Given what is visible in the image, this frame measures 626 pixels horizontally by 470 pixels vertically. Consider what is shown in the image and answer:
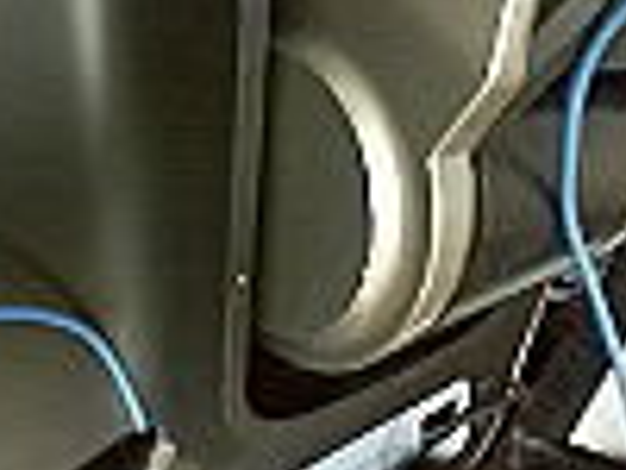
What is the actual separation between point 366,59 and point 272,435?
152 mm

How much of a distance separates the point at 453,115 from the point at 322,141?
0.038 meters

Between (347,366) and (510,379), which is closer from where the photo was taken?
(347,366)

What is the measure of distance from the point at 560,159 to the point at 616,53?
0.034m

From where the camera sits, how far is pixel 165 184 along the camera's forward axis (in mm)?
186

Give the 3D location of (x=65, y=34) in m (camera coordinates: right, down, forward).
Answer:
(-0.077, -0.063, 0.166)

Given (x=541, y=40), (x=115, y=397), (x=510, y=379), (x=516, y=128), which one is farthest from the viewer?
(x=510, y=379)

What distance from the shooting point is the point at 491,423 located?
1.373 ft

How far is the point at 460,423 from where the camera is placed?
0.381 m

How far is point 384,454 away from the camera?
13.10 inches

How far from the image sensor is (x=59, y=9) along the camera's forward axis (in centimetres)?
16.3

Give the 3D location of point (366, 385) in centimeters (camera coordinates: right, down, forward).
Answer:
(2.4, 7.1, 27.1)

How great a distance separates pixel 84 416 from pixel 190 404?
0.135 ft

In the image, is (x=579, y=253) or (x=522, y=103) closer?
(x=522, y=103)

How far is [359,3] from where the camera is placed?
0.158 meters

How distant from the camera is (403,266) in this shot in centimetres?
16.1

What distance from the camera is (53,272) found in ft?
0.585

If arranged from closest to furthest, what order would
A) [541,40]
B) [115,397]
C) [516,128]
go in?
[541,40] → [516,128] → [115,397]

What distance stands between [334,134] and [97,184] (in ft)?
0.269

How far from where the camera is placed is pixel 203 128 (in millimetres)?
175

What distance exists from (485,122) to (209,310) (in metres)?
0.107

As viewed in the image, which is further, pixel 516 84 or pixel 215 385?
pixel 215 385

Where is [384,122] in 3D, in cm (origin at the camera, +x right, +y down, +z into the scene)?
(1.9, -3.0, 15.5)
